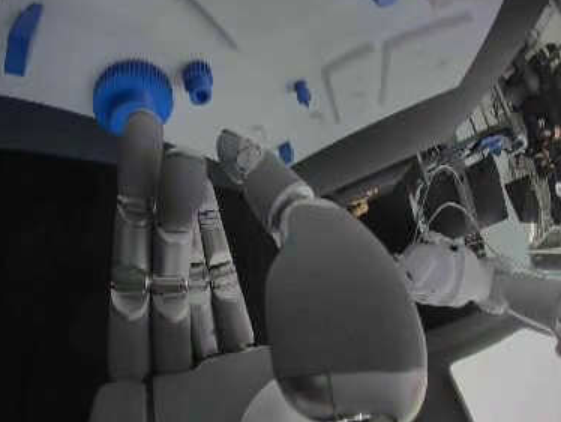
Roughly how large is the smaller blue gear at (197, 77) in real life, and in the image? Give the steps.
True span ≈ 2.6 cm
Edge pixels: (197, 60), (197, 104)
Span in the image = 104 − 60 = 44 px
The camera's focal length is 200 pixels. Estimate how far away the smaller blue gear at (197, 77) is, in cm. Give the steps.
Distance from the camera = focal length × true span / span in the image = 200 × 2.6 / 44 = 11.8 cm
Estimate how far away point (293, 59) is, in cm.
14.0
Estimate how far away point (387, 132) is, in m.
0.34
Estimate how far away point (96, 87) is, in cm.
9.8
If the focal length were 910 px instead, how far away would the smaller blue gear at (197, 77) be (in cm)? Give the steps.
Distance from the camera = focal length × true span / span in the image = 910 × 2.6 / 44 = 53.8 cm
